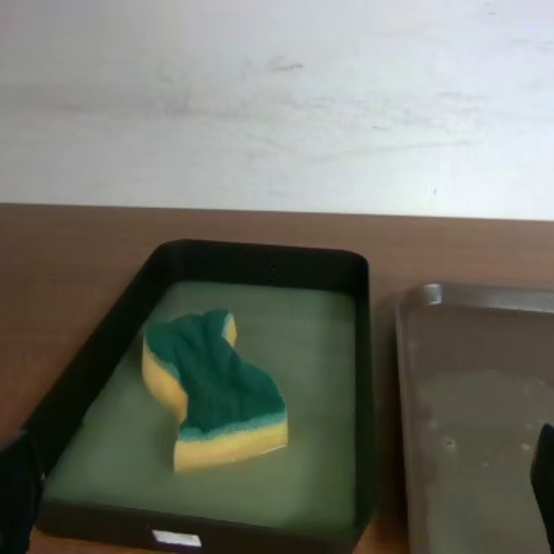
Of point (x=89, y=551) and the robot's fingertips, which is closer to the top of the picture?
the robot's fingertips
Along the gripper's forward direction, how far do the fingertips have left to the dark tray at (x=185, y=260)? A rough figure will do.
0.35 metres
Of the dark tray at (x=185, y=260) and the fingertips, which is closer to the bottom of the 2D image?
the fingertips
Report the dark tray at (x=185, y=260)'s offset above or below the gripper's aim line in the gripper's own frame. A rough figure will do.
0.12 metres down
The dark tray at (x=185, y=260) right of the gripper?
no
